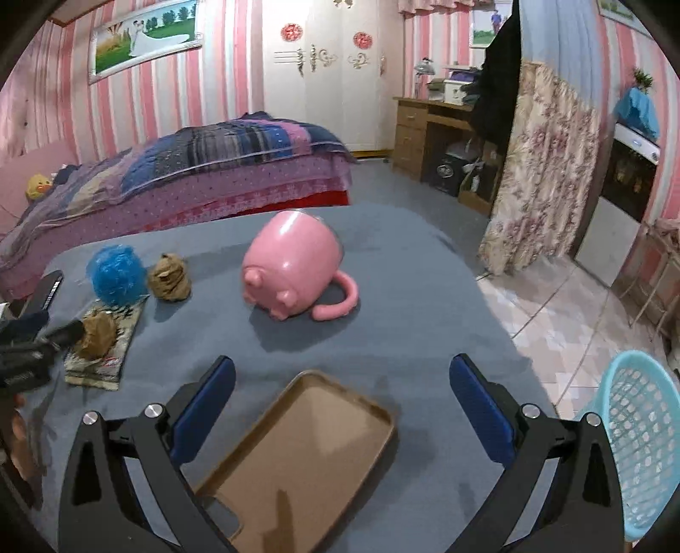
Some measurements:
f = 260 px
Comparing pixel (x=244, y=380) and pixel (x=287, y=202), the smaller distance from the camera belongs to pixel (x=244, y=380).
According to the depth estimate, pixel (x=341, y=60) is 1904 mm from the camera.
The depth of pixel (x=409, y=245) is 310 mm.
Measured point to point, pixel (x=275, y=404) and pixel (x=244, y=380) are 37 mm apart.
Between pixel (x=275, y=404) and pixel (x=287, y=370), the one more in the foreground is pixel (x=275, y=404).
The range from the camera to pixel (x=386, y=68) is 2128 mm.
